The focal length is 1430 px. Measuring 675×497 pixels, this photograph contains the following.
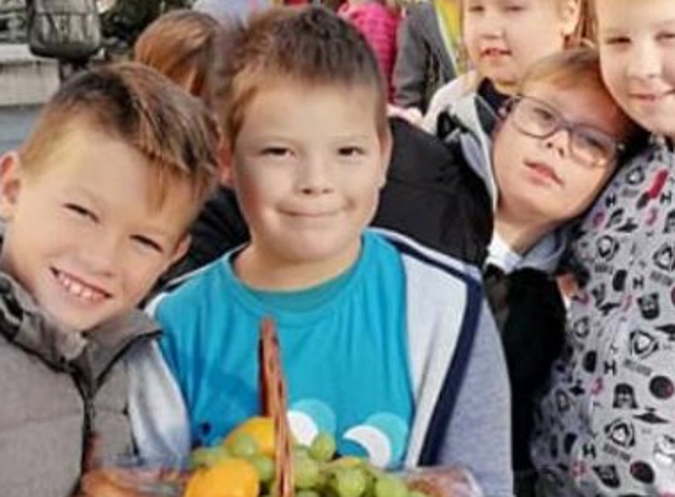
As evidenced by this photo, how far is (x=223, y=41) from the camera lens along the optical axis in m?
2.76

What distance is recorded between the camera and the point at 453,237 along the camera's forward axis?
2582 millimetres

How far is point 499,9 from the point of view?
3170 millimetres

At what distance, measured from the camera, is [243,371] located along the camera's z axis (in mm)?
2108

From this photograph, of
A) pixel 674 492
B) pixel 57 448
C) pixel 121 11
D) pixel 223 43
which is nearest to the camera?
pixel 57 448

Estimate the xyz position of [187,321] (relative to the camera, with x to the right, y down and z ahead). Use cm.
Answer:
(-23, 11, 217)

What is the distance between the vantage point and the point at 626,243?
2396mm

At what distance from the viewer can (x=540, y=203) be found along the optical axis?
8.34ft

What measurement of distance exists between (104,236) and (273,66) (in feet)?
1.25

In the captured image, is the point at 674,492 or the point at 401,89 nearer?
the point at 674,492

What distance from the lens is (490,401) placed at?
2.12 metres

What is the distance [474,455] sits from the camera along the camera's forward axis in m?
2.10

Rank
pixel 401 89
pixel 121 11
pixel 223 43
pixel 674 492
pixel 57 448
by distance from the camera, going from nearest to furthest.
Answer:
pixel 57 448 < pixel 674 492 < pixel 223 43 < pixel 401 89 < pixel 121 11

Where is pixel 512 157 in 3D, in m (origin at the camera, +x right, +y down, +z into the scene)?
(0.31, -0.16, 2.55)

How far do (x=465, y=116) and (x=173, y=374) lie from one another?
103 centimetres

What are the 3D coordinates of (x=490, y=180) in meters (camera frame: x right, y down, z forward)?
(0.28, -0.13, 2.63)

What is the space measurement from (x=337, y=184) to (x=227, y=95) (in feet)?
0.88

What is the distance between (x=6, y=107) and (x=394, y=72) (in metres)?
7.23

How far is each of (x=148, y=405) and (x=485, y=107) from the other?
3.97 feet

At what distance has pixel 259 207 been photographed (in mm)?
2075

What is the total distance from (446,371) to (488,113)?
96 cm

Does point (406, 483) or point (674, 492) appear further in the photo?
point (674, 492)

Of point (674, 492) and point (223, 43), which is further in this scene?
point (223, 43)
